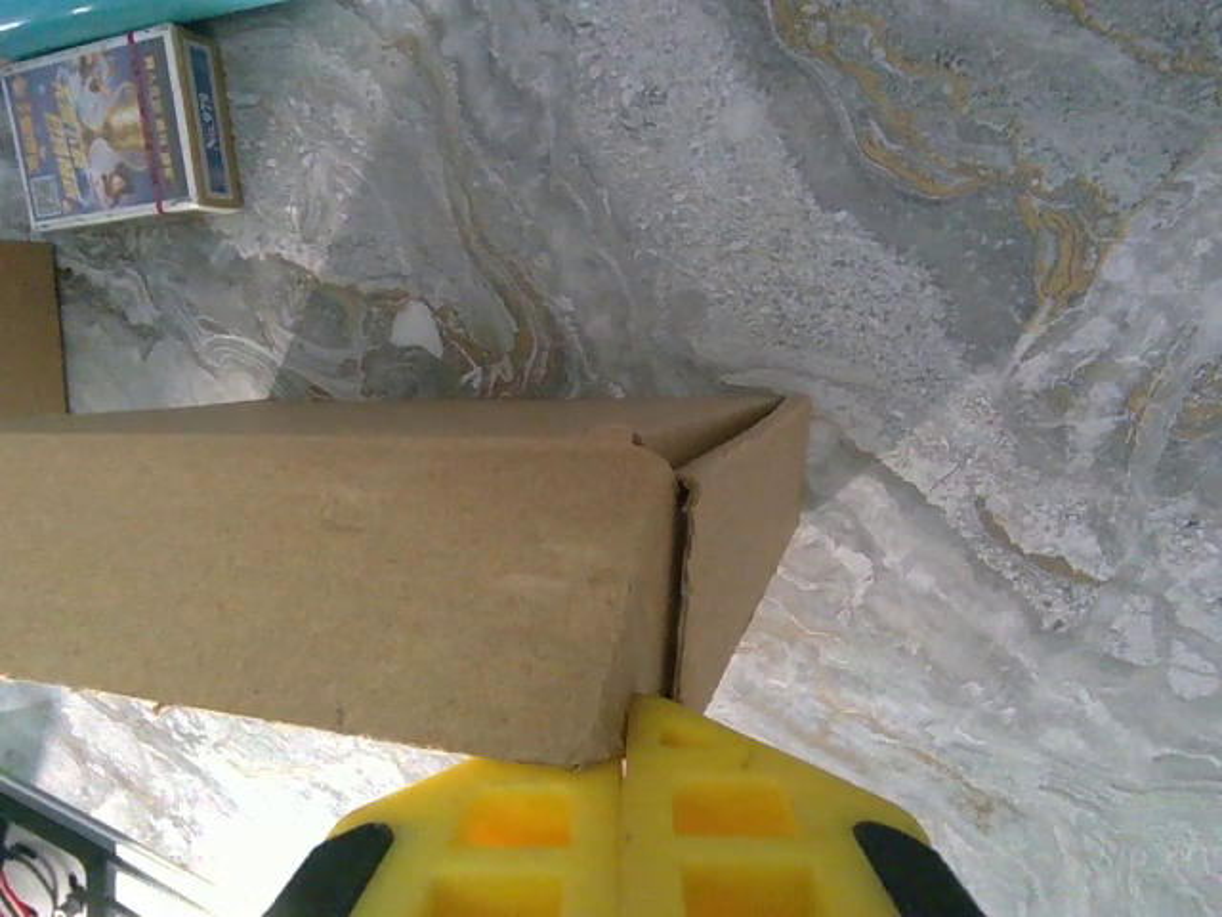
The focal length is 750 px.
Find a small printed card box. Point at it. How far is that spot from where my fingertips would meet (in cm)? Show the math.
Where the fingertips would meet: at (622, 741), depth ≈ 9.3 cm
Small printed card box: at (119, 125), depth ≈ 26.3 cm
Ahead = object depth - fingertip depth = 26.3 - 9.3 = 17.0 cm
Right of the fingertips ≈ -17.7 cm
Down from the fingertips ≈ -15.5 cm
Total distance = √(ahead² + right² + down²) = √(17.0² + (-17.7)² + (-15.5)²) = 29.0 cm
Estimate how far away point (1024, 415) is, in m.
0.20
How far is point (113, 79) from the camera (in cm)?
26.0
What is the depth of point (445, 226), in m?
0.25
